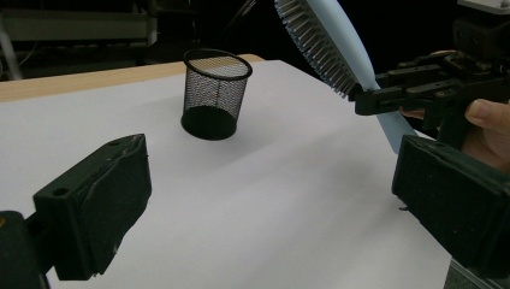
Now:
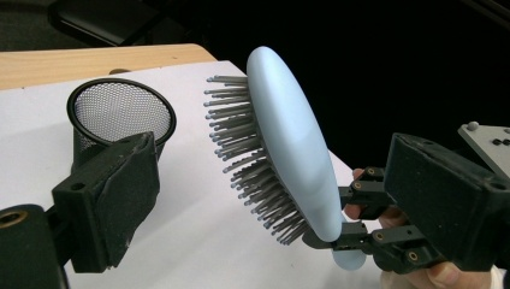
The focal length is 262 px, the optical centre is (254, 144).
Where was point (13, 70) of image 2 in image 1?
[133, 76]
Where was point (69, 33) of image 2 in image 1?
hidden
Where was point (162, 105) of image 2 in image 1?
[240, 63]
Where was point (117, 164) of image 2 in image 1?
on the gripper
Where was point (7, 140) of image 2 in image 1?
[140, 106]
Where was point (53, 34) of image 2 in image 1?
hidden
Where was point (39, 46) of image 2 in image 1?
hidden
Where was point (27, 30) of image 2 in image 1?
hidden
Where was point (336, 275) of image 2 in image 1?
hidden
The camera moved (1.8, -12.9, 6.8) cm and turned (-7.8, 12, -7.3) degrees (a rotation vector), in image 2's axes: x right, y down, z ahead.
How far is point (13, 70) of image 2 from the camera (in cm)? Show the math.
Match in image 1: (133, 76)
Lens distortion: small
Without the rotation = (133, 76) rotated by (7.8, -12, 7.3) degrees = (63, 2)
Shift in y = 2 - 70 = -68 px
Pixels from centre = 2 - 144 = -142 px
Depth = (focal length · move down - pixels from centre · move ahead) / shift = (262 · (-12.9) - (-142) · 6.8) / (-68) = (-3379.8 - (-965.6)) / (-68) = -2414.2 / (-68) = 35.5 cm
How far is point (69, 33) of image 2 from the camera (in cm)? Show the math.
Match in image 1: hidden, so can't triangulate
Depth ≈ 81.9 cm
